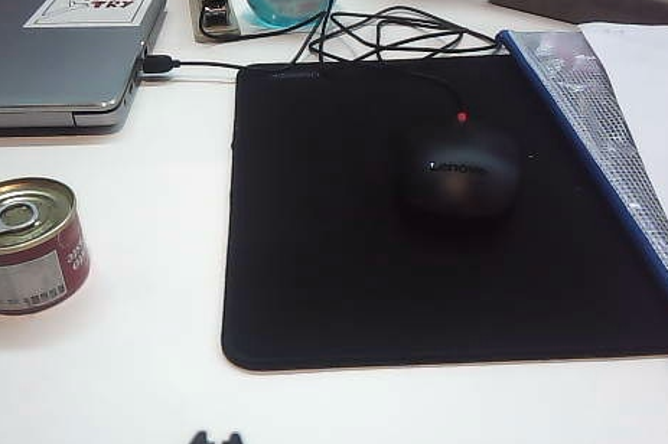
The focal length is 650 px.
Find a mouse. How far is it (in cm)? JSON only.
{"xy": [460, 165], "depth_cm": 32.2}
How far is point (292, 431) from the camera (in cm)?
23.7
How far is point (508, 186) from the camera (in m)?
0.32
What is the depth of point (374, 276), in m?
0.30
